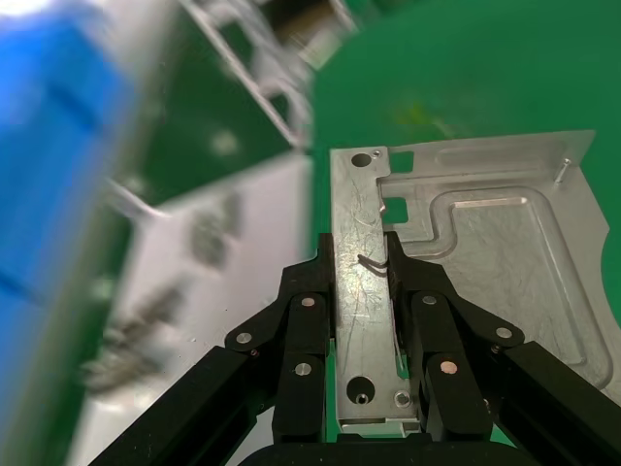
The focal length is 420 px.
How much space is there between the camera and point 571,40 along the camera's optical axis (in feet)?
1.655

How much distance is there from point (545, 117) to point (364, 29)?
35.5 cm

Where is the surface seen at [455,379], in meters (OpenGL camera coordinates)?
(0.031, -0.031, -0.089)

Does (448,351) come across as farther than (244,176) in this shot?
No

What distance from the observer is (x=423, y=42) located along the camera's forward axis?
2.020 feet

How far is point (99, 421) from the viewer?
0.659m

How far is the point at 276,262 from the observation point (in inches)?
27.20

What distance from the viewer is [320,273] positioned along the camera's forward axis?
0.444 ft

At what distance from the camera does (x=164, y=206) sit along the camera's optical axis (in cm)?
93.3

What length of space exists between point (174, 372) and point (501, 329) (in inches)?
24.84

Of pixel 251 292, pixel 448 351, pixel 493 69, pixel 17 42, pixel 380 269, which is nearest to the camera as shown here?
pixel 448 351

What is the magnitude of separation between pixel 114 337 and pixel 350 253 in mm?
729

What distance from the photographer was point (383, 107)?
1.924ft

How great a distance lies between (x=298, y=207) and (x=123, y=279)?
1.264 ft

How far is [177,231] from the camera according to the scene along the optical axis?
2.817 ft

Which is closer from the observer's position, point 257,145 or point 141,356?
point 141,356

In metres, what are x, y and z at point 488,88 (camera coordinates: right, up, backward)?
(0.225, 0.182, -0.522)

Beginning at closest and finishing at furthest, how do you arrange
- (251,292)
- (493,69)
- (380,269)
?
(380,269) → (493,69) → (251,292)

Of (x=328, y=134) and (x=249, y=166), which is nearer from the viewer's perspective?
(x=328, y=134)

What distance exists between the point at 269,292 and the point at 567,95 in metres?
0.476

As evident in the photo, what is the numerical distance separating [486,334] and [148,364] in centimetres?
67.3

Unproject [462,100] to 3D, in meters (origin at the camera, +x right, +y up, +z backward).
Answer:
(0.194, 0.169, -0.531)

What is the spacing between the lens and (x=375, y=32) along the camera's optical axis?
0.678 meters
